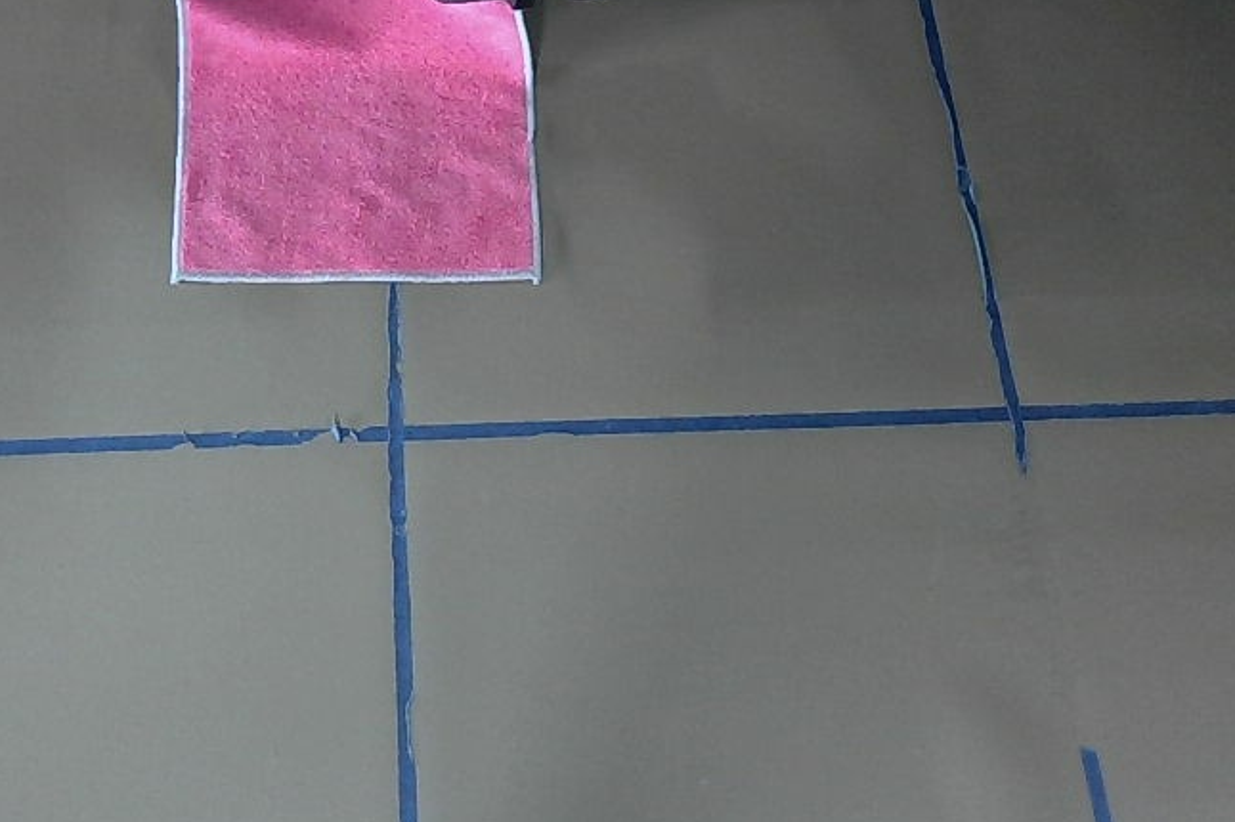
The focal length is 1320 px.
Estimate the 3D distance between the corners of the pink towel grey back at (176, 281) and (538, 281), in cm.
24.0
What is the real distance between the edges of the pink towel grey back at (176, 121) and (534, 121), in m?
0.249
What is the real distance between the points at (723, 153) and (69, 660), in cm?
53.7
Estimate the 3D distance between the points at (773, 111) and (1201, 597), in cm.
41.5
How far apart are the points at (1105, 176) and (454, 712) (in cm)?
58.1
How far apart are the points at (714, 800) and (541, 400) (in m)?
0.256
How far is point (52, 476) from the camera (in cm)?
81.4
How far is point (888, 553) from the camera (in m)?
0.814
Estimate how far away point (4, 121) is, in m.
0.916
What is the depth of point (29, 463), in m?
0.816
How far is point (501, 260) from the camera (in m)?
0.881
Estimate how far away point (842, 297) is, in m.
0.884
